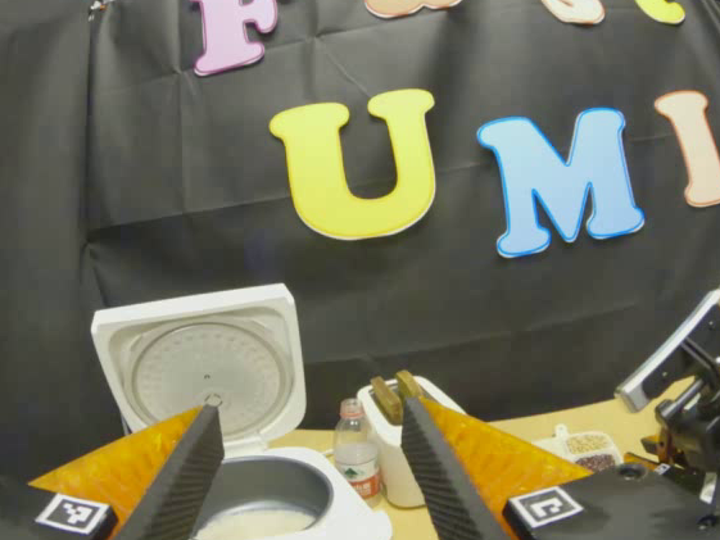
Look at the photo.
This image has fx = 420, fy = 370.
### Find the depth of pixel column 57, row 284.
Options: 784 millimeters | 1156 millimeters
784 millimeters

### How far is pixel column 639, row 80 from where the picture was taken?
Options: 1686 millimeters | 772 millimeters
772 millimeters

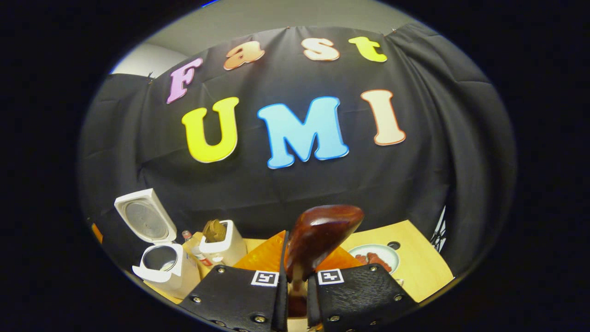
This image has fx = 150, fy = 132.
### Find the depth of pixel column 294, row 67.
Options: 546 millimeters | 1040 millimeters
546 millimeters

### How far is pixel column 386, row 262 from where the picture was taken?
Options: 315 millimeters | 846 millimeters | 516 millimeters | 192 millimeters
315 millimeters

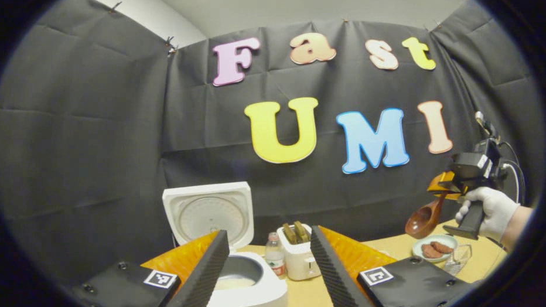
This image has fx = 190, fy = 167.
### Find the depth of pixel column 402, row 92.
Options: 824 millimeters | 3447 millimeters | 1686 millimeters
824 millimeters

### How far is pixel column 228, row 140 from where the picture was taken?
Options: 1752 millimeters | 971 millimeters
971 millimeters

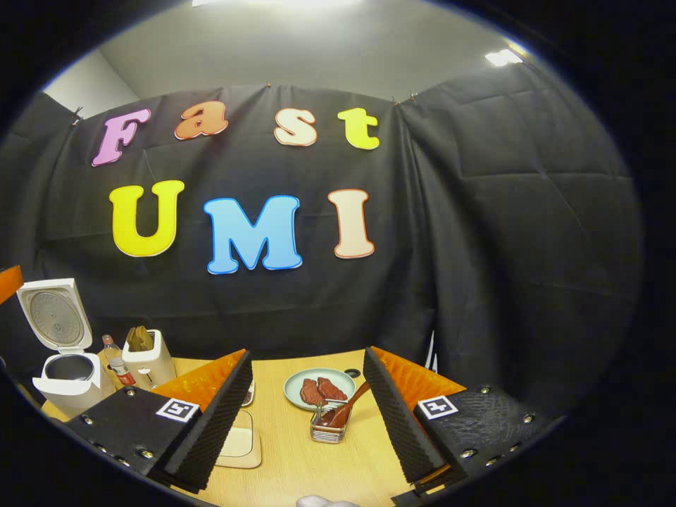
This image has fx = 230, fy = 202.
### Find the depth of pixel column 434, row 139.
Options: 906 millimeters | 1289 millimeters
906 millimeters

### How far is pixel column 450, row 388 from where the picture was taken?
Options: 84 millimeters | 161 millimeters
84 millimeters

